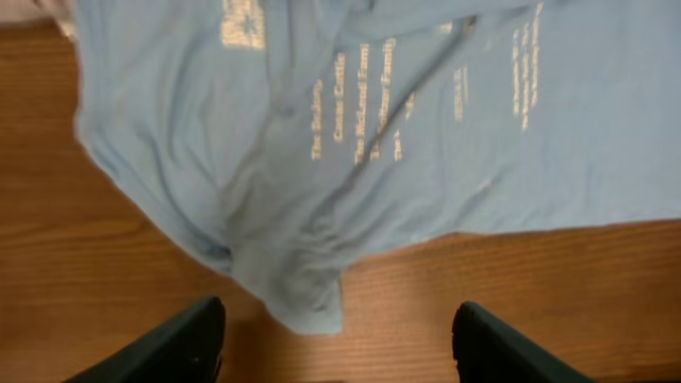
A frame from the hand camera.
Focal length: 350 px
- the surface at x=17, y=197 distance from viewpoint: 31.4 cm
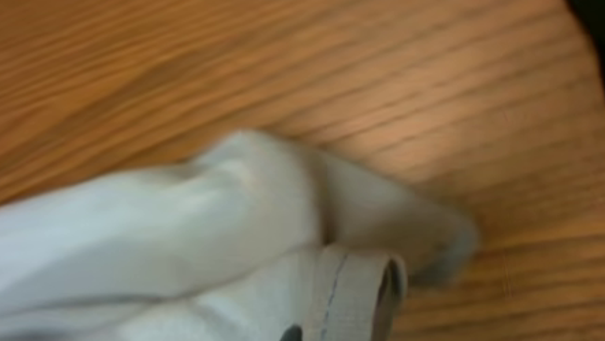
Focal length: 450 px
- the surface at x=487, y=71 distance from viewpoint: 18.2 cm
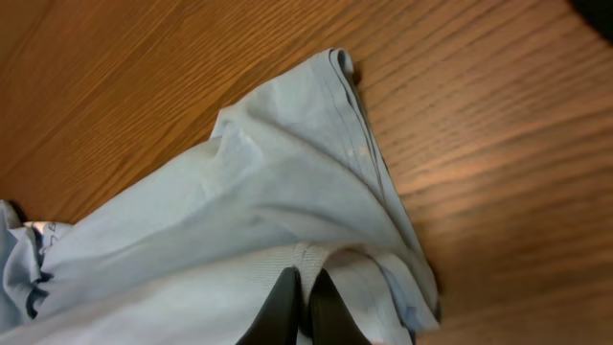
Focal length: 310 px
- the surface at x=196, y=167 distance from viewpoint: 23.9 cm
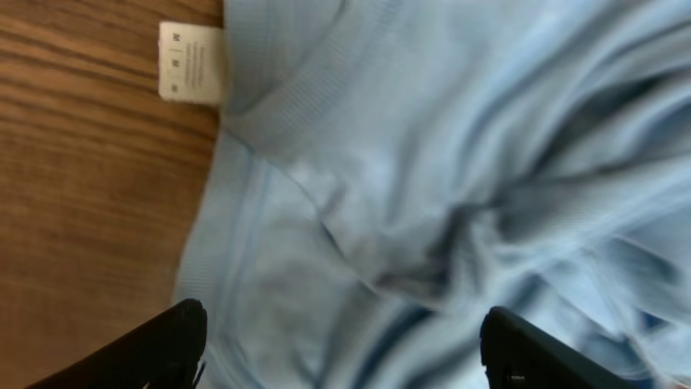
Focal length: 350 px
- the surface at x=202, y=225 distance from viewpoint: 14.1 cm
